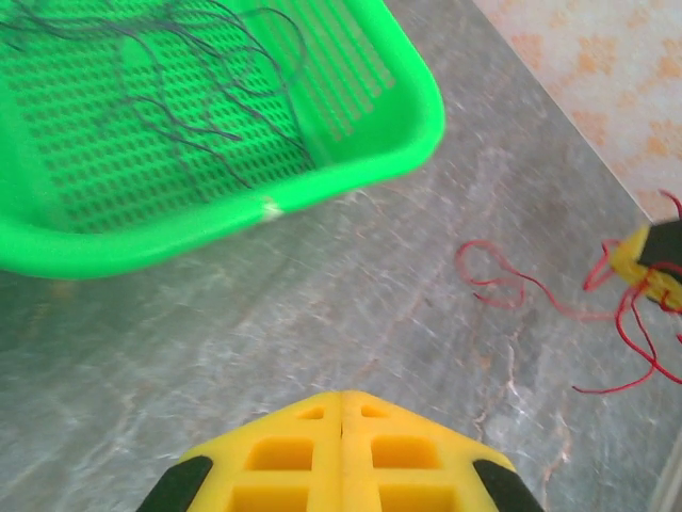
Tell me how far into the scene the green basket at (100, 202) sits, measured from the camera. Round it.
10 inches
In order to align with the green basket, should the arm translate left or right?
left
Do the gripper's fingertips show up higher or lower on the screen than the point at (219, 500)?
higher
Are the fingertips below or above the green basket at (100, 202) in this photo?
below
